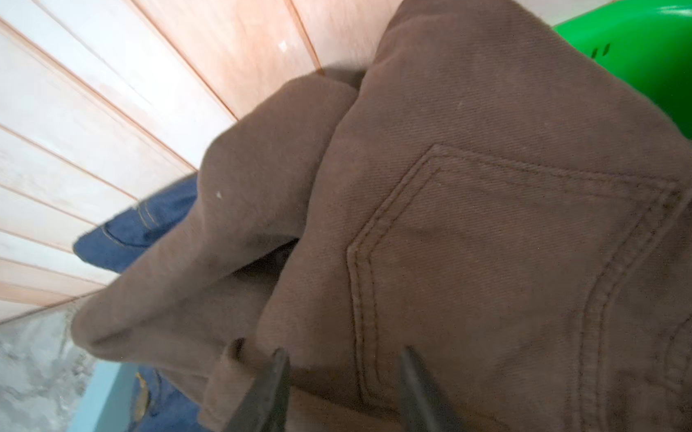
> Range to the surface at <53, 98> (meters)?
Looks like 0.171 meters.
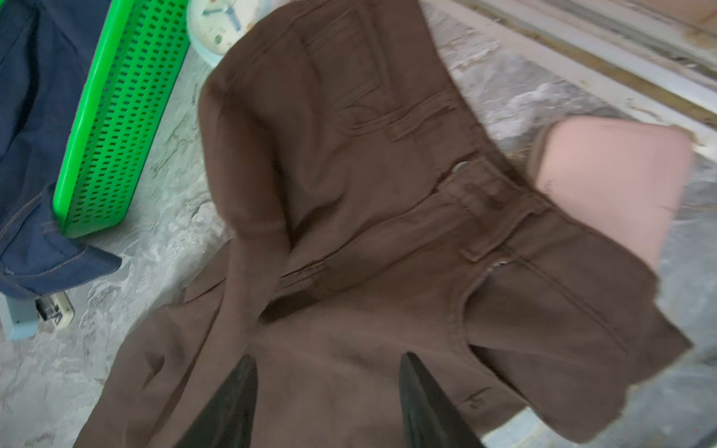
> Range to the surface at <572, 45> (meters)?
Looks like 0.222 meters.
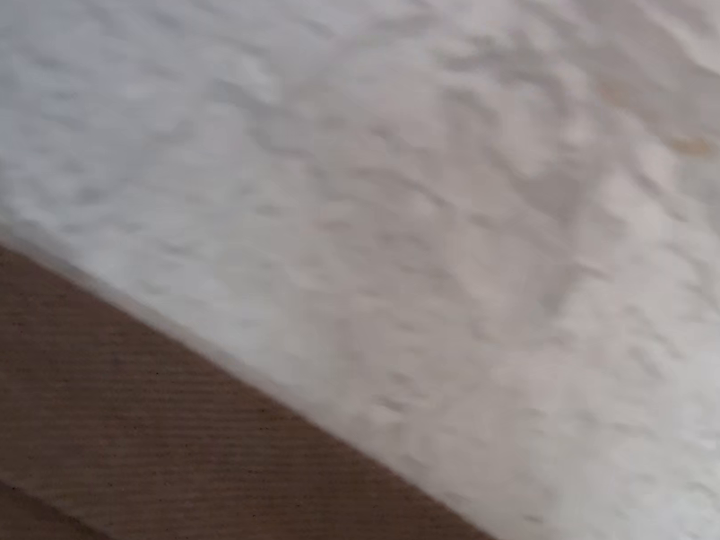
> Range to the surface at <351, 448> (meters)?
Looks like 0.092 meters.
